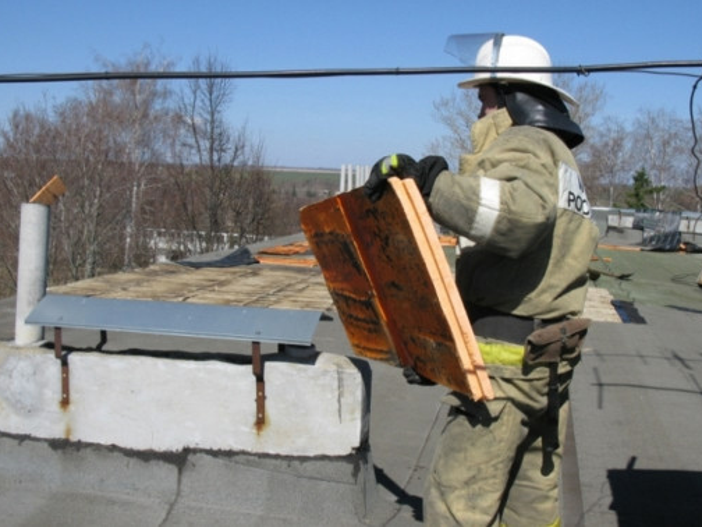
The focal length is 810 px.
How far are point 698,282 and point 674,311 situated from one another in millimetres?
8895

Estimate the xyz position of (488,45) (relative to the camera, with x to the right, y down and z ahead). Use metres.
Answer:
(0.54, -0.86, 3.20)

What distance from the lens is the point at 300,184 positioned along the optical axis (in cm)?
7836

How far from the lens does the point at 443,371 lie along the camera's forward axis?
2.77 meters

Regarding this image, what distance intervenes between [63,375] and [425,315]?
7.53 feet

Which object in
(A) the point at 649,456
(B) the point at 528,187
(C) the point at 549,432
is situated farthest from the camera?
(A) the point at 649,456

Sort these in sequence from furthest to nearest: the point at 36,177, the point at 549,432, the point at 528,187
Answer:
the point at 36,177 → the point at 549,432 → the point at 528,187

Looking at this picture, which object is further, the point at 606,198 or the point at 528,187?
the point at 606,198

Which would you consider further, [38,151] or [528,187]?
[38,151]

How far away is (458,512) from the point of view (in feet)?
9.15

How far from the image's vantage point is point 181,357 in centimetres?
425

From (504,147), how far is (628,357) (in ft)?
19.9

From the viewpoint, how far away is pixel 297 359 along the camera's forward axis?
4017 millimetres

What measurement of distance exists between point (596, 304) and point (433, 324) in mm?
9411

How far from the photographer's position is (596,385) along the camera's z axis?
6930 mm

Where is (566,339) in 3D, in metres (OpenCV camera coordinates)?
(0.74, 0.26, 2.77)

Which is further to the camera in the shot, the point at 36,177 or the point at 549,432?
the point at 36,177

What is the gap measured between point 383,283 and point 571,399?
12.8 ft

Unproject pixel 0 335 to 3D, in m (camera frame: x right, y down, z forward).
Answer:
(-3.28, 0.67, 7.66)

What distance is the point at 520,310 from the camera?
2819 mm

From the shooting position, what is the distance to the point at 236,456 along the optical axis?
4.03 meters

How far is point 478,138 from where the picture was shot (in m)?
3.02

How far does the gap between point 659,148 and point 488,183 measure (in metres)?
62.1
